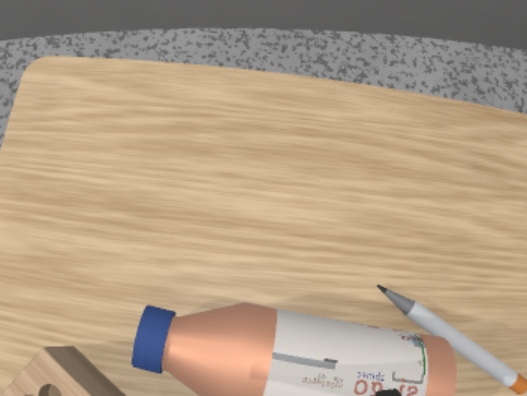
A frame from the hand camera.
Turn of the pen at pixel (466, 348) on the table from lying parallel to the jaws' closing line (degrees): 37°
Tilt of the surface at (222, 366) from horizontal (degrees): 27°
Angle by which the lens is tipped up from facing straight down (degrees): 18°
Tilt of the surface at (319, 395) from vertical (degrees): 72°
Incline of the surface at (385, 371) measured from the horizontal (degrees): 13°
